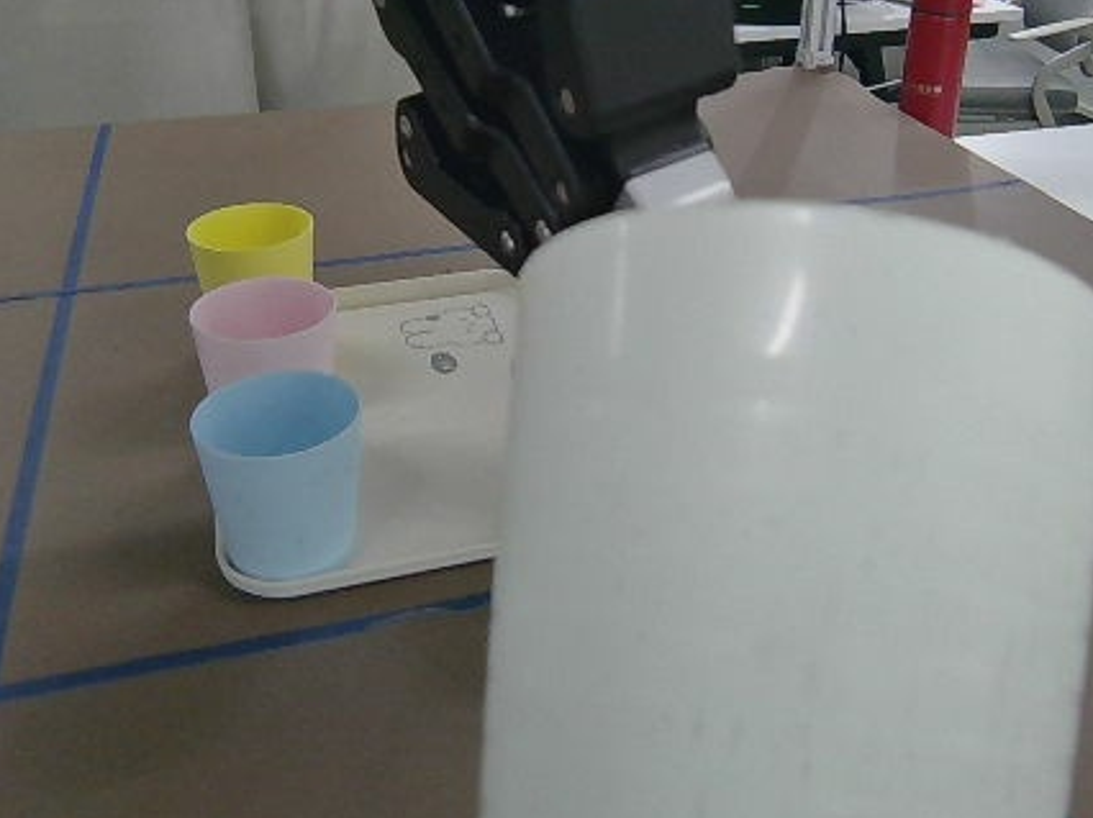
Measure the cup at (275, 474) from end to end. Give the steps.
Physical size: about 9.6 cm
Opposite edges: (275, 373), (275, 578)
Apparent size = 578 - 373 = 205 px
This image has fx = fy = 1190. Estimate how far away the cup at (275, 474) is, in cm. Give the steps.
Depth = focal length * physical size / apparent size = 1190 * 9.6 / 205 = 55.7 cm
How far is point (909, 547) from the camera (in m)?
0.129
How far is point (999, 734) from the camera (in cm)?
13.2
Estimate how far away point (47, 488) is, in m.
0.632
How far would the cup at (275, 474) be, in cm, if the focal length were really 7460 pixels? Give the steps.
Depth = focal length * physical size / apparent size = 7460 * 9.6 / 205 = 349.3 cm
